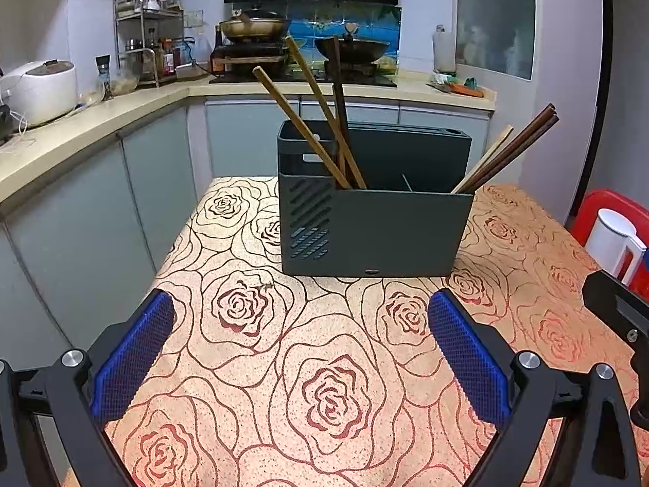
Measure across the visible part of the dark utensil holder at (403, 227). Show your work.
True size: about 17.0 cm
Opposite edges: (372, 276), (376, 124)
Size in pixels = sqrt((376 - 372)^2 + (276 - 124)^2) = 152 px
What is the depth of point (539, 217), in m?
0.47
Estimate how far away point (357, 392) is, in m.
0.23
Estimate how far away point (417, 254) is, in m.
0.34
